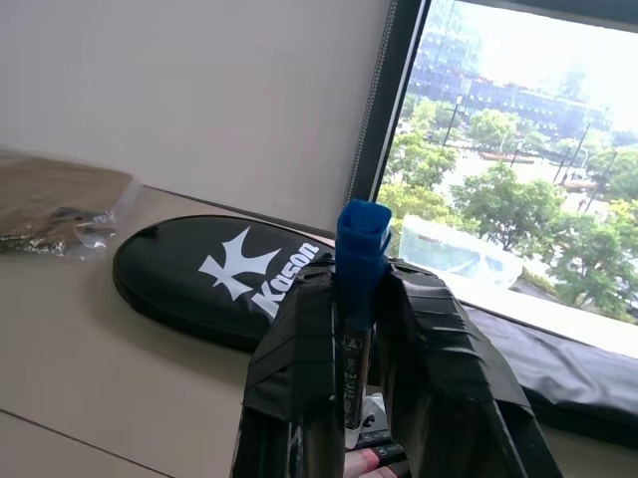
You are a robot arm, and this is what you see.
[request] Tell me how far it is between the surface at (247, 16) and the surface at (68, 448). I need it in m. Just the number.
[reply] 0.559
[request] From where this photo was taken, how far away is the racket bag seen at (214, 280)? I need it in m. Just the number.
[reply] 0.342
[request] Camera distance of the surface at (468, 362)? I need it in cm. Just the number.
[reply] 6.1
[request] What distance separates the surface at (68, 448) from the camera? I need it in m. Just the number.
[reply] 0.231
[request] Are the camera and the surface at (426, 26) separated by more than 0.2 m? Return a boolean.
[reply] true
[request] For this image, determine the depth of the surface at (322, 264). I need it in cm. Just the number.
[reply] 9.0
